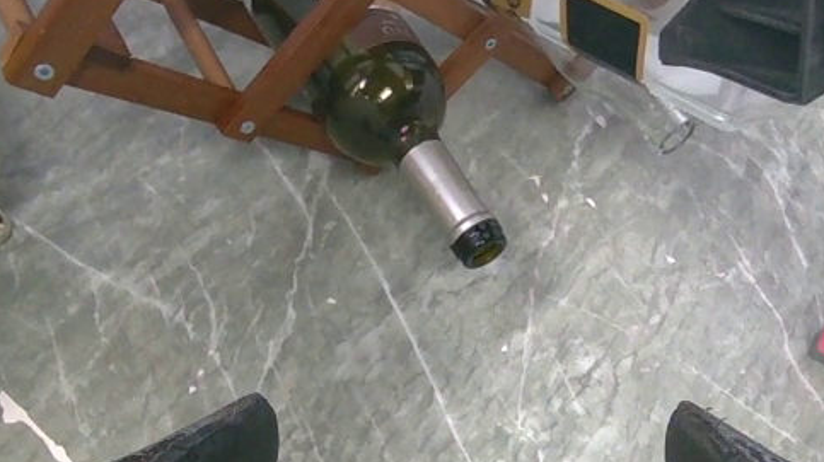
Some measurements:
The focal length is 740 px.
Best lateral move for the gripper to clear the wine rack located at (292,63): right.
Side of the wine bottle located at (386,101) the gripper is on (as seen in the image): right
